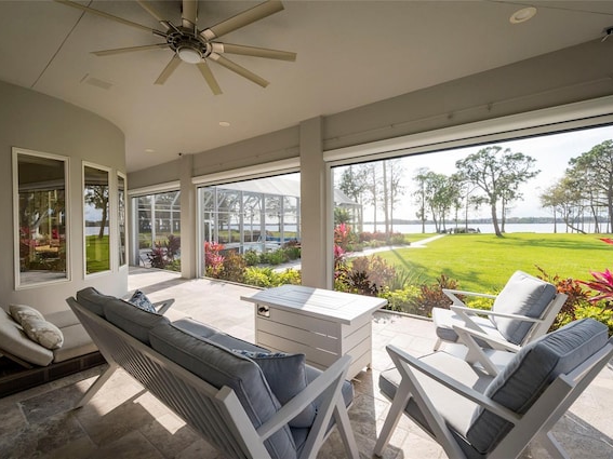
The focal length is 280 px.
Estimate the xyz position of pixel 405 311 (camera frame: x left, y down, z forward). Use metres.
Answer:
(-1.40, 1.16, 4.02)

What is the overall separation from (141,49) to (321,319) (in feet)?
8.17

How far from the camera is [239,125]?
4756mm

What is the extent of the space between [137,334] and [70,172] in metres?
3.93

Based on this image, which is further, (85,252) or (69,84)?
(85,252)

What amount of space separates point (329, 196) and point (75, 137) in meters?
3.77

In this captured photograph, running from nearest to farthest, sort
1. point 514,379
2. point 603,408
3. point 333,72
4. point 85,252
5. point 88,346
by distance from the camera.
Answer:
point 514,379, point 603,408, point 88,346, point 333,72, point 85,252

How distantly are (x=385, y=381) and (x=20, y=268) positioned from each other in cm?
444

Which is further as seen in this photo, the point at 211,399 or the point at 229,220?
the point at 229,220

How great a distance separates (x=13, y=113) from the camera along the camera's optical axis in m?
3.46

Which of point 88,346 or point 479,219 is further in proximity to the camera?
point 479,219

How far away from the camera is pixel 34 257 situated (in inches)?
146

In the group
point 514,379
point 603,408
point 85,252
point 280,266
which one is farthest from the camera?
point 280,266

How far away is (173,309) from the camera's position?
4.08 m

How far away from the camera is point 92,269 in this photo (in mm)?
4312

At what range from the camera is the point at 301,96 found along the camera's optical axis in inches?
145

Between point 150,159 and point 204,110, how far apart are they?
371cm

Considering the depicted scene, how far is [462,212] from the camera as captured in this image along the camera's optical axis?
3819 mm

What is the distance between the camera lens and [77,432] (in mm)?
1758

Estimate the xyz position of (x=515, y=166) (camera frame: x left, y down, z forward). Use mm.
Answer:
(-2495, -749, 3406)

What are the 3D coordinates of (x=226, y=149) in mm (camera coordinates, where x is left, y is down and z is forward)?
(1640, -1643, 5845)

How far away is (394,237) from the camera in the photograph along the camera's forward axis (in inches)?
171

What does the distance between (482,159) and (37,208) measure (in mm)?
5788
